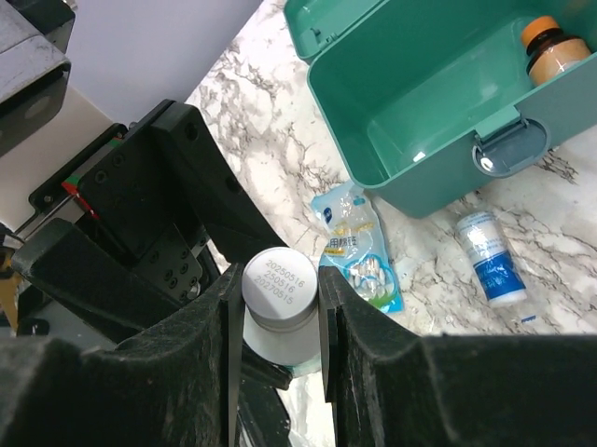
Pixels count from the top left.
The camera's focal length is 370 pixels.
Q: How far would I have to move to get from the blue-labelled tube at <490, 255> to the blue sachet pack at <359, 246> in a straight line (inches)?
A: 5.1 in
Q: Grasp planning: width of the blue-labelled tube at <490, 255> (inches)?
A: 1.3 in
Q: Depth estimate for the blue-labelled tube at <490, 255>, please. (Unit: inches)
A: 12.2 in
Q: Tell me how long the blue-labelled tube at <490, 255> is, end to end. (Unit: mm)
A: 81 mm
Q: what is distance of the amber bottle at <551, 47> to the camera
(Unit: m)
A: 0.307 m
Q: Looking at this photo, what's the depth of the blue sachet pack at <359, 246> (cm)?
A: 39.3 cm
